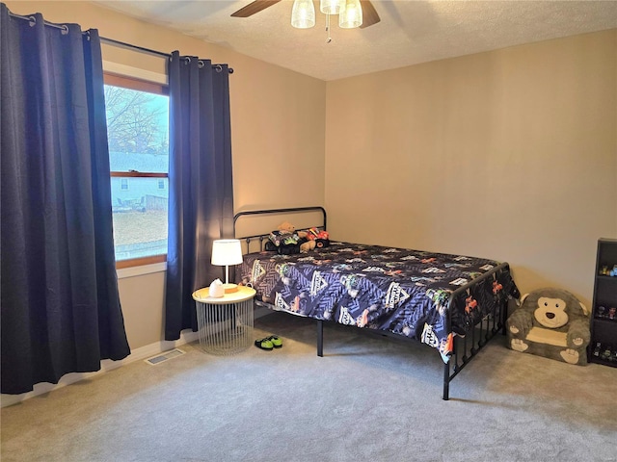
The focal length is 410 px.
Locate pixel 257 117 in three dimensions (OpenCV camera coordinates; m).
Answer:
(-0.50, -1.12, 4.04)

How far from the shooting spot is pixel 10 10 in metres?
2.38

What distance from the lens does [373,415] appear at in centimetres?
242

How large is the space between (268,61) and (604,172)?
311cm

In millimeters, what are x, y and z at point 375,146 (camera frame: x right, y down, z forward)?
(740, -932, 4527)

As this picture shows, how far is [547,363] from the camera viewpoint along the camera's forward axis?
3.14m

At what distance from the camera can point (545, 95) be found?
137 inches

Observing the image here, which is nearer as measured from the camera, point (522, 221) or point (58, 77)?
point (58, 77)

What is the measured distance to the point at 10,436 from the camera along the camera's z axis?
7.17 ft

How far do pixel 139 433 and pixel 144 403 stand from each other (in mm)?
323

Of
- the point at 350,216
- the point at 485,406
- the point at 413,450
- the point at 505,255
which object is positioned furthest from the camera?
the point at 350,216

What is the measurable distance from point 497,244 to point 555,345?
99 centimetres

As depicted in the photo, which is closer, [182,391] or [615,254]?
[182,391]

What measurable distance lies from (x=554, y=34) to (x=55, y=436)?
441 centimetres

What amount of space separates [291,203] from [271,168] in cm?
49

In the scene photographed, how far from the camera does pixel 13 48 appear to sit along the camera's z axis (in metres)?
2.33

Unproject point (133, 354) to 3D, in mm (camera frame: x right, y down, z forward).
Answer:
(-1344, 951, 3148)

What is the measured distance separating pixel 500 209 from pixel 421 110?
1.26m

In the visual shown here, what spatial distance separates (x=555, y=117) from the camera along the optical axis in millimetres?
3449

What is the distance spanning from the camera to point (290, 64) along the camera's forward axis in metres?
4.16

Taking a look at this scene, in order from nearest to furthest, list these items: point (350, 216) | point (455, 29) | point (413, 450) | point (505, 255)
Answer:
point (413, 450)
point (455, 29)
point (505, 255)
point (350, 216)

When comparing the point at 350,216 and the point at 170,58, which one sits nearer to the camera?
the point at 170,58

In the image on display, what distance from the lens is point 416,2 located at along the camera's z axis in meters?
2.69
